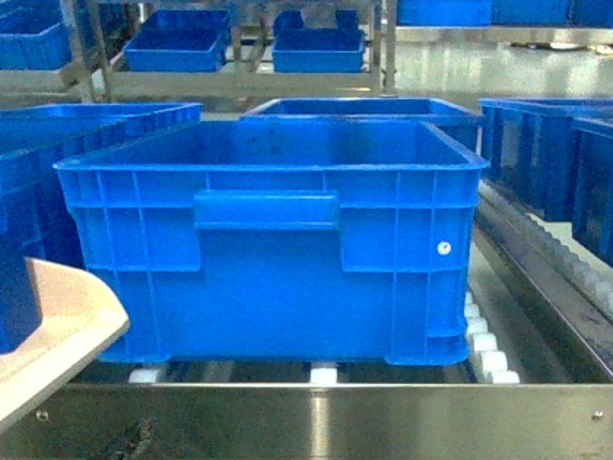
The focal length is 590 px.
> Checking: how far is the blue crate near (320, 231) from my camera right now? [m] Digits only.
0.437
> Can you see if the blue crate near (320, 231) is left of the fingertips?
yes
